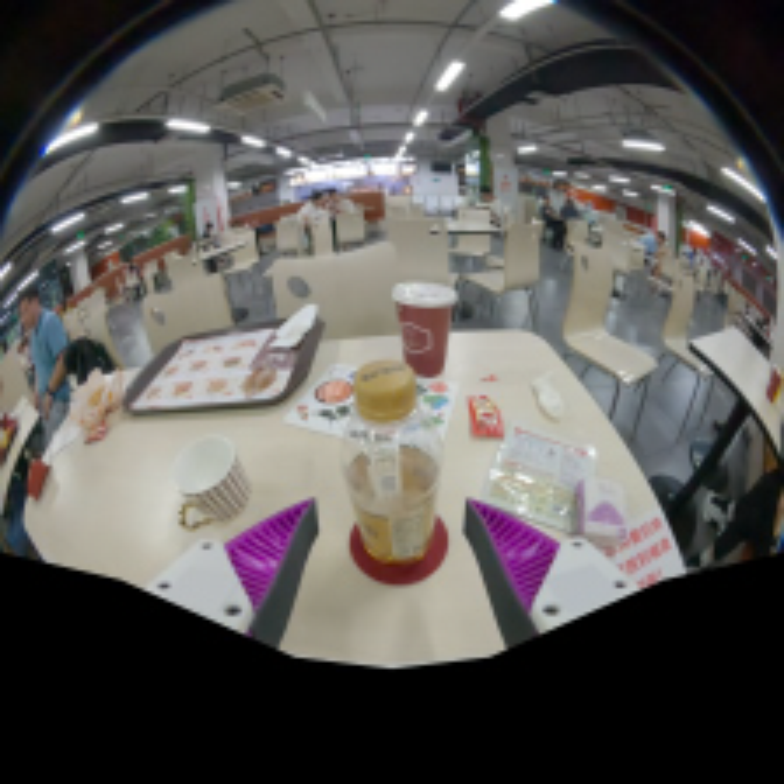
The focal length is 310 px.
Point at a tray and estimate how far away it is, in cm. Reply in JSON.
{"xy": [218, 365], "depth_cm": 52.2}
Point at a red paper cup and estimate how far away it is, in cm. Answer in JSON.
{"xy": [425, 330], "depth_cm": 40.4}
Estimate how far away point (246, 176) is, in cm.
525.1
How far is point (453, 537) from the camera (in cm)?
25.4
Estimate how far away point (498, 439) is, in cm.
35.0
